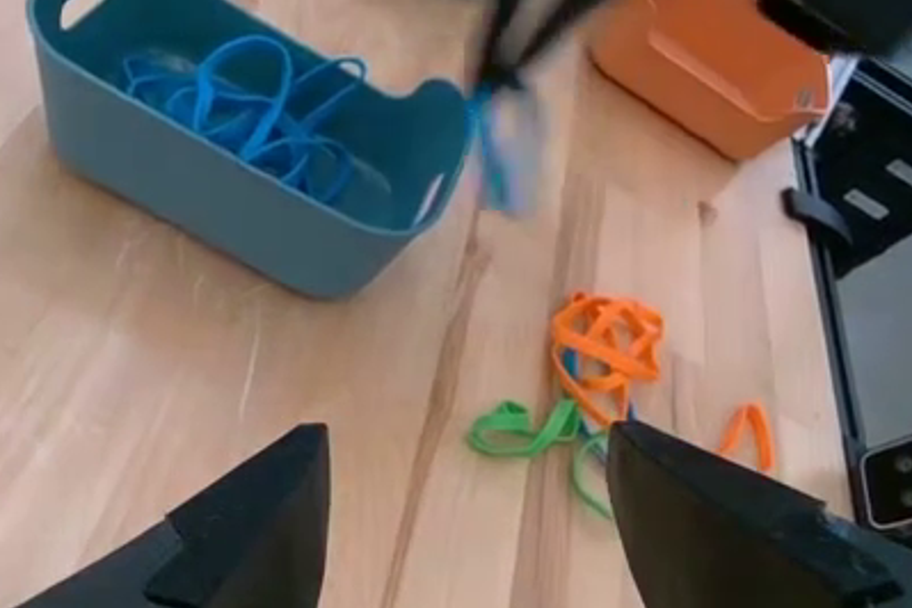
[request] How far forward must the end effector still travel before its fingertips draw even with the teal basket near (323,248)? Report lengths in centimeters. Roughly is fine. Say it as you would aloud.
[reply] Sixteen centimetres
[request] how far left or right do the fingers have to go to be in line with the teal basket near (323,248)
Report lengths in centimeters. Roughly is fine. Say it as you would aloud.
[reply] Four centimetres left
